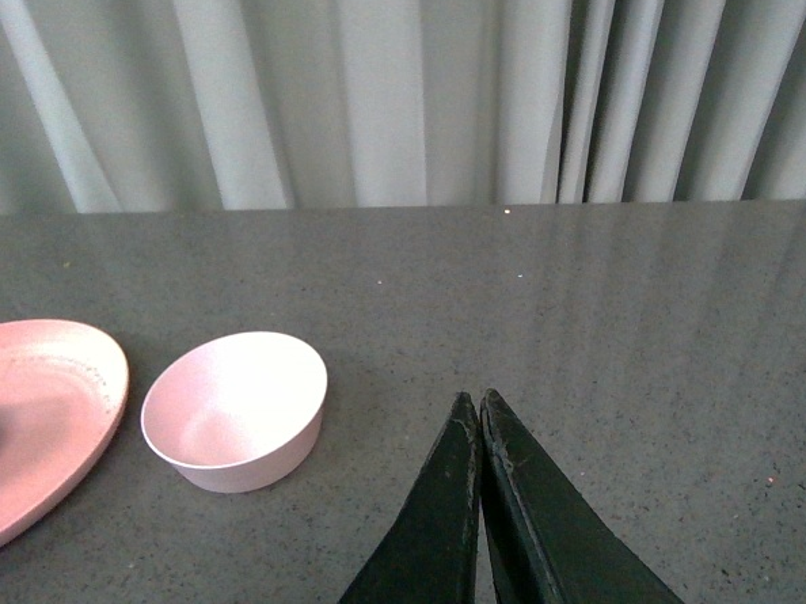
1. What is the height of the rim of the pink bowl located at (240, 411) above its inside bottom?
4 cm.
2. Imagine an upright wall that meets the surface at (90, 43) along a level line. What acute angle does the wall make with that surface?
4°.
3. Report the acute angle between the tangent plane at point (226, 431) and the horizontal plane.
3°.
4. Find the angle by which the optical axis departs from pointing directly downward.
56°.
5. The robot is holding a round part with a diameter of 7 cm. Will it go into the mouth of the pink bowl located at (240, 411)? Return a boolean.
True
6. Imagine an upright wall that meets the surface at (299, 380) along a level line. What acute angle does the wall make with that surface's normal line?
62°.
